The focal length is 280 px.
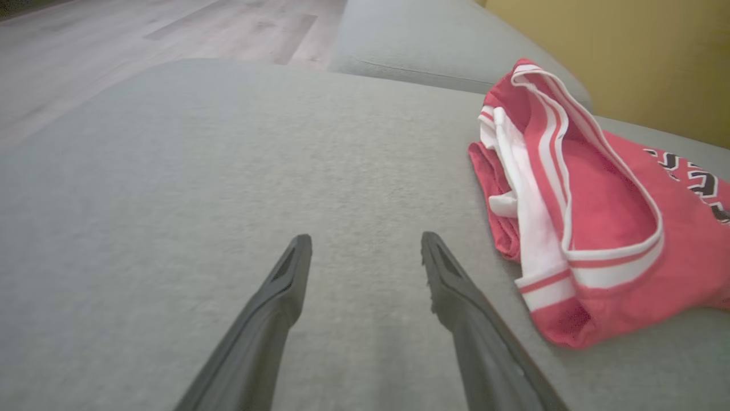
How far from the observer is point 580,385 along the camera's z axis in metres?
0.125

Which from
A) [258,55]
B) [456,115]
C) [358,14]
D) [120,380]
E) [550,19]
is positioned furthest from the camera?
[258,55]

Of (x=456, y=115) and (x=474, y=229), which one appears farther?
(x=456, y=115)

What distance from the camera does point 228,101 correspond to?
0.839 feet

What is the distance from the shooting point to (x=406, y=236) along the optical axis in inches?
6.54

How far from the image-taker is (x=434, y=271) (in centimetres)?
8.9

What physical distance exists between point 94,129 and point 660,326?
410mm

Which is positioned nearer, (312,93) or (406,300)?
(406,300)

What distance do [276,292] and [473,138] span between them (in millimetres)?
234

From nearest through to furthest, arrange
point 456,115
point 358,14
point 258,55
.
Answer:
point 456,115 → point 358,14 → point 258,55

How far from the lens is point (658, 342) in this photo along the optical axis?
14.1 cm

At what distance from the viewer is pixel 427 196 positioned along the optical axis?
19.2 cm

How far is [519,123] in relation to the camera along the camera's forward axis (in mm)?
193

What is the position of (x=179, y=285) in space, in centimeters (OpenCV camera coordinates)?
(-8.9, 3.4, 13.4)

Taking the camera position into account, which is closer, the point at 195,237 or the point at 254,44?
the point at 195,237

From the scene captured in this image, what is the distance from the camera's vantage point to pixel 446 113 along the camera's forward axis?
28.5cm

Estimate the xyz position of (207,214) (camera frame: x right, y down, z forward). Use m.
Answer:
(-0.091, -0.001, 0.162)

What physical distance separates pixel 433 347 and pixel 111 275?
160 mm

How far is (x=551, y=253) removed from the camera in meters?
0.138

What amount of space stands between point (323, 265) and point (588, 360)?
0.142 m

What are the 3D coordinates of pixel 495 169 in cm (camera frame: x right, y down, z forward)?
(9.2, -3.2, 19.1)

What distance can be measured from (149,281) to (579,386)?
212 millimetres
